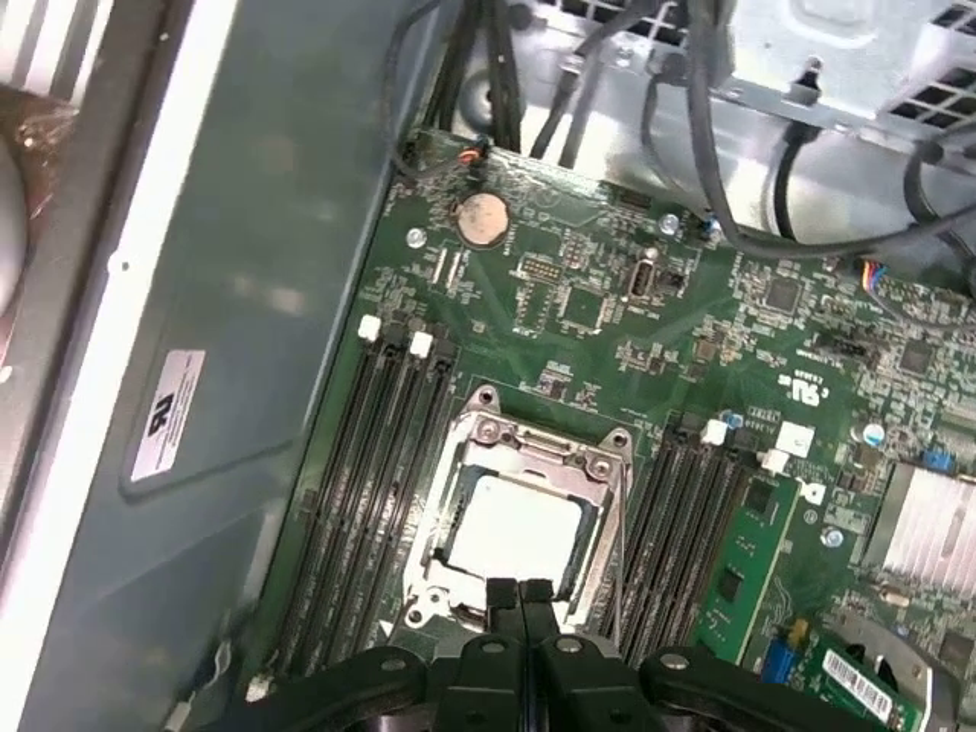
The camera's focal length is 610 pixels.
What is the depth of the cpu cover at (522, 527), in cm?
24.4
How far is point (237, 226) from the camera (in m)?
0.14
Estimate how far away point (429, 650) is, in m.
0.24
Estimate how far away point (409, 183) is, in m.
0.24
